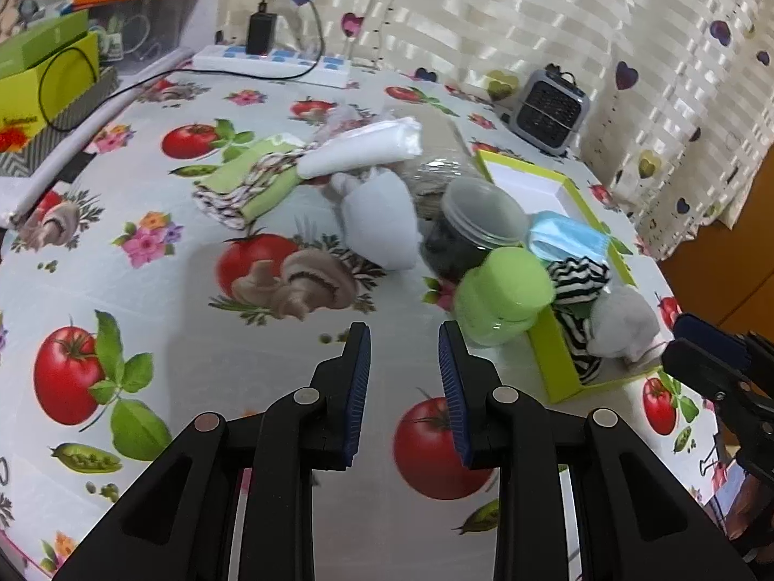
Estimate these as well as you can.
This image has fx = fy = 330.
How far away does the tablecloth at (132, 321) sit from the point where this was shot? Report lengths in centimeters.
15.7 cm
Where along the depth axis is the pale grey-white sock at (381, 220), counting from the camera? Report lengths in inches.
9.1 in
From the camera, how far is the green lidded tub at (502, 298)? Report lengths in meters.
0.192 m
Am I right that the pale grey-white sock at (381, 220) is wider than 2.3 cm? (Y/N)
Y
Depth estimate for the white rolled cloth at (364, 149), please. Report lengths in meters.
0.234 m
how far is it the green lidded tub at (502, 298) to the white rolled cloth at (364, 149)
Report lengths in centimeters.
14.0 cm
